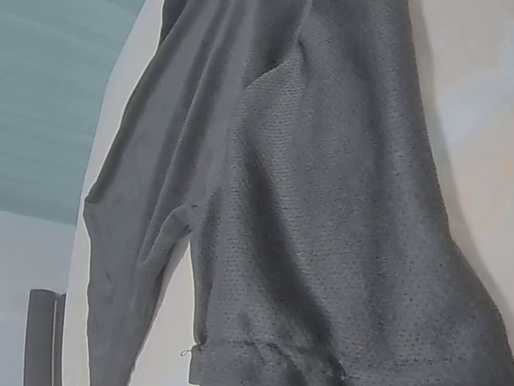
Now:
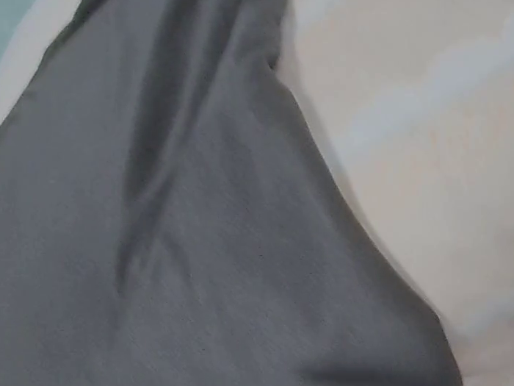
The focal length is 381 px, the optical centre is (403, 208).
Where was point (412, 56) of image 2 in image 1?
out of view
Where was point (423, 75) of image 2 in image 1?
out of view
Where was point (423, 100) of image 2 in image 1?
out of view
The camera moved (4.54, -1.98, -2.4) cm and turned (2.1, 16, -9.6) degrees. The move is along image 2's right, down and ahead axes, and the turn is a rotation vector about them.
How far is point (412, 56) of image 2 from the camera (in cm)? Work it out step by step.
Match in image 1: out of view, so can't triangulate
Depth by eye ~ 12.2 cm
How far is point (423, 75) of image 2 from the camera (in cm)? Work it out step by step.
Match in image 1: out of view, so can't triangulate
Depth by eye ~ 11.8 cm
